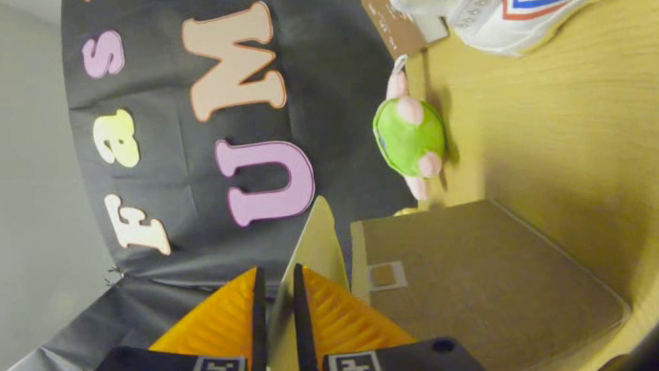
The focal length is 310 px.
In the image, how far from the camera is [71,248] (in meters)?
1.444

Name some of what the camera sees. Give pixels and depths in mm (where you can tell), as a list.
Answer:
- brown carton (389, 17): 463 mm
- wooden table (616, 127)
- grey-brown box (491, 289)

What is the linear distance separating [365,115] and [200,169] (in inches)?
23.42

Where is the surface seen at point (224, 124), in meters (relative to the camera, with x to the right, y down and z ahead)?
(-0.336, -0.221, 0.947)

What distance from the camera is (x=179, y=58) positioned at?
2.872ft

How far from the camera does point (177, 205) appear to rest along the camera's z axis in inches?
42.78

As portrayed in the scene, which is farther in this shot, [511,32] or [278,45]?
[278,45]

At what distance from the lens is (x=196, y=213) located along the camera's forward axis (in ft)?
3.571

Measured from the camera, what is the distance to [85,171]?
1107 millimetres

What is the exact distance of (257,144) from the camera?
37.90 inches

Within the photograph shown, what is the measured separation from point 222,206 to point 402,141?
0.782 meters

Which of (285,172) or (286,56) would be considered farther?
(285,172)

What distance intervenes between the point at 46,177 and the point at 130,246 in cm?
96.2

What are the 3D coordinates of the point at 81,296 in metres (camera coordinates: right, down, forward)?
(-1.433, 0.857, 1.349)

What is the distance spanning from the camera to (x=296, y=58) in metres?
0.848

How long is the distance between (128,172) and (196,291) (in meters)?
0.622

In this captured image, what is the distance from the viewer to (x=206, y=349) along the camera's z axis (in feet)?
0.252
